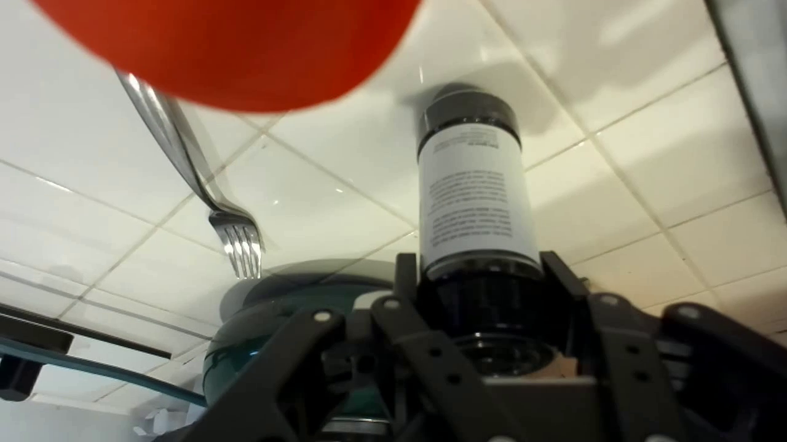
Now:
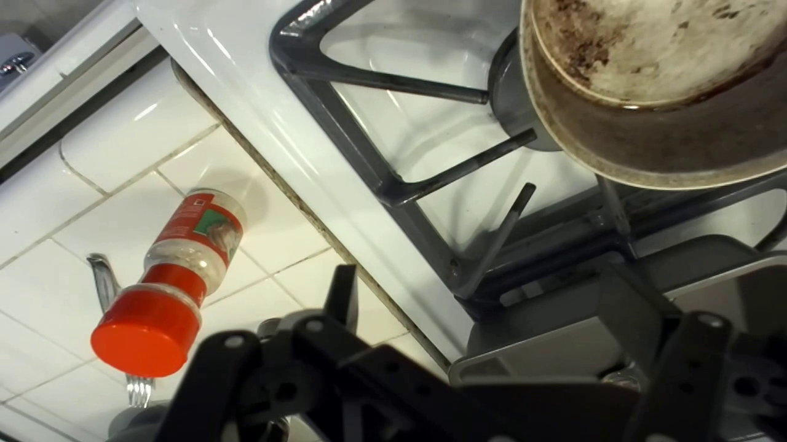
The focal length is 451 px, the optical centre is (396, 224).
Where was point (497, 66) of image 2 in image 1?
out of view
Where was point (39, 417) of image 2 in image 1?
[132, 310]
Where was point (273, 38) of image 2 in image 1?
out of view
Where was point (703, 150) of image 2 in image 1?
out of view
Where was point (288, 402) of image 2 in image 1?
on the gripper
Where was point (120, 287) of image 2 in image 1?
hidden
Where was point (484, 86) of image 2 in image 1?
out of view
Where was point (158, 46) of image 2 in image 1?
out of view
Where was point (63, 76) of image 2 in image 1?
out of view
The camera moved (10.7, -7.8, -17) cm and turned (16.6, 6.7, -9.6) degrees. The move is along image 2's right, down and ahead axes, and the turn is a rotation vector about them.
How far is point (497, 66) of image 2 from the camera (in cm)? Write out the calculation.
In image 1: out of view, so can't triangulate
Estimated depth: about 25.8 cm
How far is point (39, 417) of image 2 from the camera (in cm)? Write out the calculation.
In image 1: (132, 310)
Lens distortion: small
With the camera's turn undone = (132, 310) rotated by (-16.6, -6.7, 9.6) degrees = (0, 410)
Disparity in x = 0 - 39 = -39 px
Pixels from centre = 0 - 396 = -396 px
Depth = (focal length * move right - pixels from centre * move ahead) / disparity = (451 * 10.7 - (-396) * (-17)) / (-39) = (4825.7 - 6732) / (-39) = -1906.3 / (-39) = 48.9 cm
